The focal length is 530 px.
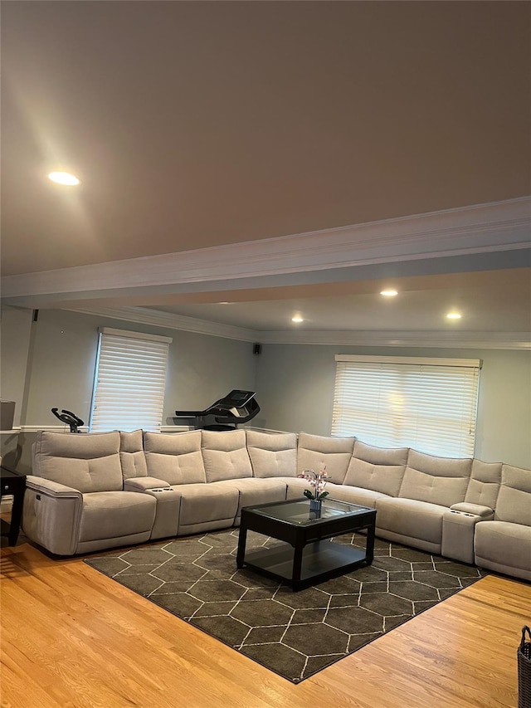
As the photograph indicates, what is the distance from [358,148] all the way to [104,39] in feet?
3.22

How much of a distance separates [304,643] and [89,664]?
4.26 ft

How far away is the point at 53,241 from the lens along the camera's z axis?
12.6ft

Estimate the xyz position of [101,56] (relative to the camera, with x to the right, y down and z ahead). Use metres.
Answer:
(-0.49, -0.89, 1.59)

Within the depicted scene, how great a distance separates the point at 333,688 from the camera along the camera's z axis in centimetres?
287

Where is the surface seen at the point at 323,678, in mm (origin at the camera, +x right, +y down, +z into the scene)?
(325, 1802, 2963)

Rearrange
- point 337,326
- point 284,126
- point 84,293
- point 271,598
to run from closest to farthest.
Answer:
point 284,126
point 271,598
point 84,293
point 337,326

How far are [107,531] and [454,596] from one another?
2.98m

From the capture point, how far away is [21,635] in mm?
3131

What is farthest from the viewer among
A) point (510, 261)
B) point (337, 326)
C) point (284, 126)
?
point (337, 326)

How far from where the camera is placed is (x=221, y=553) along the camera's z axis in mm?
4996

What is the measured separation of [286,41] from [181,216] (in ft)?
5.58

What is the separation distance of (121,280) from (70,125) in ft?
8.03

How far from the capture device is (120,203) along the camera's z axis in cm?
292

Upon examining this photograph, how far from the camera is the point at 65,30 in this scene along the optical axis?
1.48 metres

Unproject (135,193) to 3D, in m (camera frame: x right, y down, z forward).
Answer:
(-0.67, -0.83, 2.76)

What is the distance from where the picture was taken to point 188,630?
11.1 ft

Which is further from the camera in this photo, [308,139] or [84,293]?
[84,293]

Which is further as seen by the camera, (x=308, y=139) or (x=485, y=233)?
(x=485, y=233)

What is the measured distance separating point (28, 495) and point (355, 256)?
12.0ft

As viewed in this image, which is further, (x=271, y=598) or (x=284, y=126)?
(x=271, y=598)

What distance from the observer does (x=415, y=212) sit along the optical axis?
8.76 ft

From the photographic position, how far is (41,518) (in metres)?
4.55
